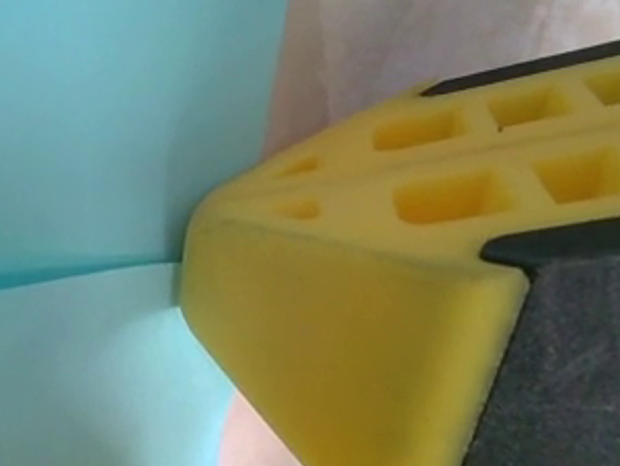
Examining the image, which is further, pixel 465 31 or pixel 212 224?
pixel 465 31

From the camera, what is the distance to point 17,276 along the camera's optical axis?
3.00 inches

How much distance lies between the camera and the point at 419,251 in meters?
0.065

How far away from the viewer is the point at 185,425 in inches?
4.13

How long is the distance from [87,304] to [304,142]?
35mm

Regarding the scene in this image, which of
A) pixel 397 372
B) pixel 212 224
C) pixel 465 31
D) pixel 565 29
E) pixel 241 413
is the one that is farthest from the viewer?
pixel 565 29

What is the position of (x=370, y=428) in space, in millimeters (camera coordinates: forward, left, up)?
(70, -5, -17)

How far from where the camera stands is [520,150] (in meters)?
0.082

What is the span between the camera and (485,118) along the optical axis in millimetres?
93

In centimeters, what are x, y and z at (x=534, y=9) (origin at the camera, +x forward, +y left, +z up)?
(16.7, -4.2, 4.3)

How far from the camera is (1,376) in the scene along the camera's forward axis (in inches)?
3.03

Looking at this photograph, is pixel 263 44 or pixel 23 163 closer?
pixel 23 163

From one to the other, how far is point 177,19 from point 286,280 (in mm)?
31

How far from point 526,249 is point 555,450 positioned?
1.7cm

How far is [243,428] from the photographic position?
0.386 ft

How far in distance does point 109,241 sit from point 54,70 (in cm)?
2.0

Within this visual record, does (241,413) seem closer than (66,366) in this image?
No

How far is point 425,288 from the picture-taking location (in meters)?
0.063

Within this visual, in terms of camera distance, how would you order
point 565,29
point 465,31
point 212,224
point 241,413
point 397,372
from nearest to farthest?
point 397,372
point 212,224
point 241,413
point 465,31
point 565,29

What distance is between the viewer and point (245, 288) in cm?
8.3

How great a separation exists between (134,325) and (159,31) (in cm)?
3.3

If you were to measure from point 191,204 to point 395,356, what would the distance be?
3.8 centimetres

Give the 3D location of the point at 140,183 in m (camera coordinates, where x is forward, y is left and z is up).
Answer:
(0.088, 0.019, 0.005)
